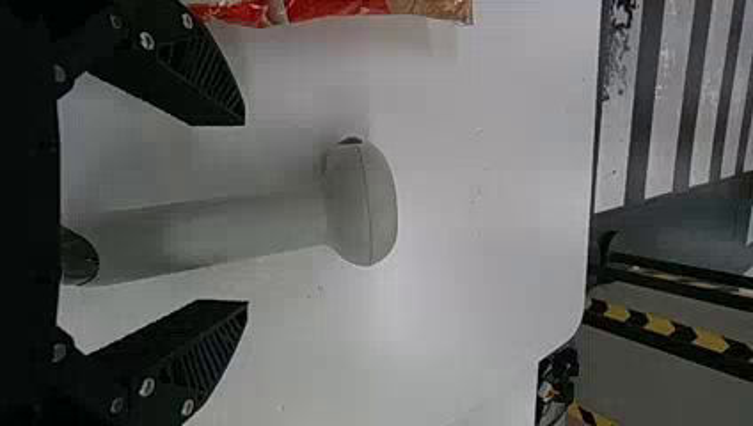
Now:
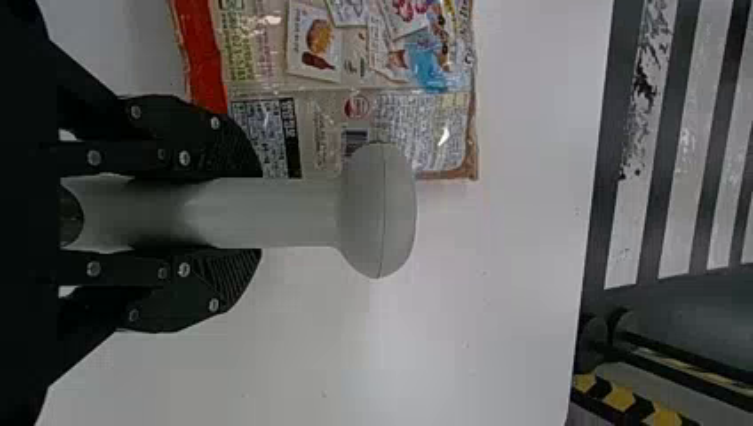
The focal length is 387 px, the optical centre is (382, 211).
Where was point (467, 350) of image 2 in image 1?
[479, 235]
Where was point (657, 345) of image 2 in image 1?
[648, 262]
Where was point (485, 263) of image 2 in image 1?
[490, 132]
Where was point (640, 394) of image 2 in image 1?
[634, 308]
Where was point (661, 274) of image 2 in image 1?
[647, 194]
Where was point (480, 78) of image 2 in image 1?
out of view
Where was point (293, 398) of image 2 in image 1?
[282, 288]
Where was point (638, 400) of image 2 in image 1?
[633, 313]
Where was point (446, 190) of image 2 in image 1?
[438, 36]
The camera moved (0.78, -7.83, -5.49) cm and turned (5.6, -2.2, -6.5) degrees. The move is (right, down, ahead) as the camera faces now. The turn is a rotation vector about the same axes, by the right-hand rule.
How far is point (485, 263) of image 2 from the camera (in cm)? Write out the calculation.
Same point in image 1: (490, 132)
Lens distortion: small
Without the rotation = (490, 132) rotated by (-5.6, 2.2, 6.5) degrees = (511, 183)
Disparity in y = 183 - 263 = -80 px
Pixels from centre = 183 - 211 = -28 px
Depth = (focal length * move down - pixels from centre * move ahead) / disparity = (387 * (-7.83) - (-28) * (-5.49)) / (-80) = (-3030.21 - 153.72) / (-80) = -3183.93 / (-80) = 39.8 cm
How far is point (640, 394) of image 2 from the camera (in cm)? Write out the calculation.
Same point in image 1: (634, 308)
Lens distortion: small
Without the rotation = (634, 308) rotated by (-5.6, 2.2, 6.5) degrees = (649, 383)
Disparity in y = 383 - 394 = -11 px
Pixels from centre = 383 - 211 = 172 px
Depth = (focal length * move down - pixels from centre * move ahead) / disparity = (387 * (-7.83) - 172 * (-5.49)) / (-11) = (-3030.21 - (-944.28)) / (-11) = -2085.93 / (-11) = 189.6 cm
